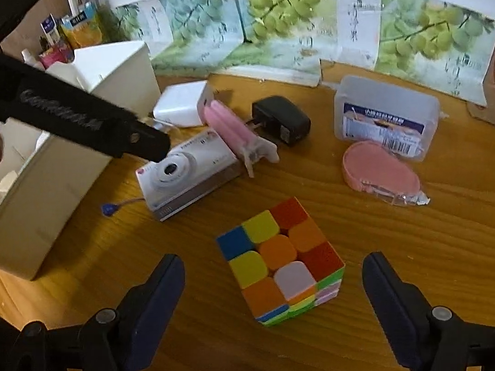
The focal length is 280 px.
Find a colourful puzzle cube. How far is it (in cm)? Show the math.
Position in the image: (287, 268)
Edges: (239, 284), (327, 240)
Apparent size = √((327 − 239)² + (284 − 240)²) = 98 px
True size ≈ 5.3 cm
Depth = focal length × true size ÷ apparent size = 280 × 5.3 ÷ 98 = 15.1 cm
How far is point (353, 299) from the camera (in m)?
0.18
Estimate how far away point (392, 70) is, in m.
0.33
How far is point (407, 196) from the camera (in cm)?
20.6
